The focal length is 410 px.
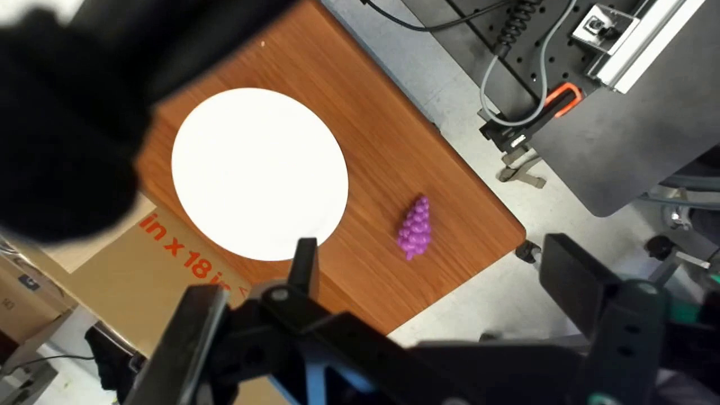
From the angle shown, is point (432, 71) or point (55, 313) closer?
point (432, 71)

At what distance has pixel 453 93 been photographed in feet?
4.299

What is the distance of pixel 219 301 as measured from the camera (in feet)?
0.357

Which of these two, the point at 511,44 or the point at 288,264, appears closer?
the point at 511,44

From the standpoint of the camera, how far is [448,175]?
51.8 cm

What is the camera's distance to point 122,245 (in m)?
0.548

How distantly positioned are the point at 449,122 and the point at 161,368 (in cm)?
133.7

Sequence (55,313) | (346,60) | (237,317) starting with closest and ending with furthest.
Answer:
(237,317) < (346,60) < (55,313)

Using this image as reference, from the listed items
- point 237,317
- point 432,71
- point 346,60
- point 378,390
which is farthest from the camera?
point 432,71

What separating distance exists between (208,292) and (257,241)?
45.0cm

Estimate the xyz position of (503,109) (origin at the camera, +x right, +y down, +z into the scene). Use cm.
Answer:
(18.1, -12.1, 52.6)

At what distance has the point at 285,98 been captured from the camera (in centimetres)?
44.0

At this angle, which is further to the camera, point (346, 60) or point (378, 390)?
point (346, 60)

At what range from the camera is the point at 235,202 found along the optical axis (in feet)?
1.811

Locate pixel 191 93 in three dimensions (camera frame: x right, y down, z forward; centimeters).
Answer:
(-21.5, -14.0, 52.4)

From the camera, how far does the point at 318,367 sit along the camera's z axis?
9.4 cm

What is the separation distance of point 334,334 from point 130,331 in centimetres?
52.0

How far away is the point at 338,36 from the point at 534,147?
28.5 cm

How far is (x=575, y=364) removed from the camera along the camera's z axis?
0.282ft

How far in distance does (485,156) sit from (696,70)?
0.895m

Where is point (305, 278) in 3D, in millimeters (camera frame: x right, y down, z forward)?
(-17, 23, 125)

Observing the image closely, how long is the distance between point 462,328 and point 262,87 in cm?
139.8

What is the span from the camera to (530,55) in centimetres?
49.1
